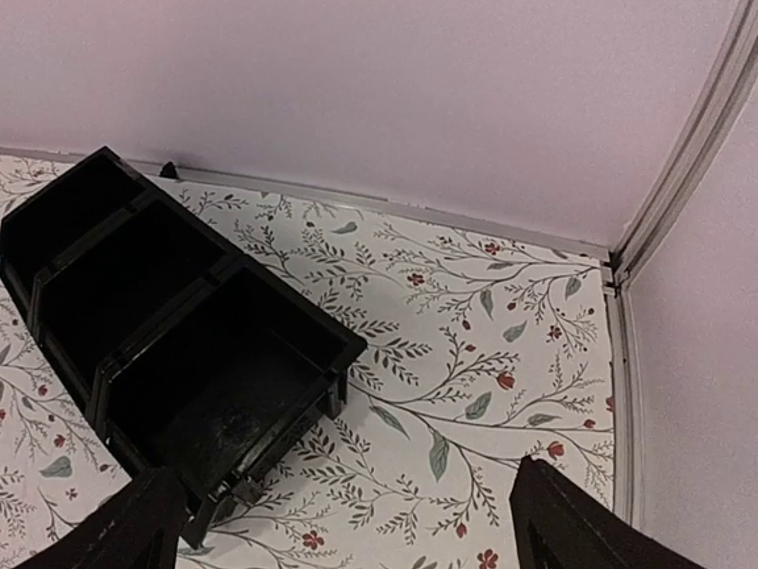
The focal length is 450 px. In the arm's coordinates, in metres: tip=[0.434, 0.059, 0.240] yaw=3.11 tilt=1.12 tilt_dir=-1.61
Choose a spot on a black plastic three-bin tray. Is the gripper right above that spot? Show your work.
Black plastic three-bin tray: pixel (198, 364)
Going straight down, the gripper lands at: (341, 547)
Error right in the picture ≈ -0.115 m
Error up in the picture ≈ 0.140 m
Picture right, in the arm's axes = (cos(yaw), sin(yaw)) = (cos(3.11), sin(3.11)) = (-1.000, 0.032)
Picture up, in the arm's axes = (-sin(yaw), cos(yaw)) = (-0.032, -1.000)
Move = error right * picture right + error up * picture up = -0.115 * (-1.000, 0.032) + 0.140 * (-0.032, -1.000) = (0.111, -0.144) m
Target = tip + move = (0.434, 0.059) + (0.111, -0.144) = (0.545, -0.085) m
Length of the move = sqrt(0.111^2 + (-0.144)^2) = 0.182 m
Lined up (within 0.02 m)? 0.182 >= 0.02, so no
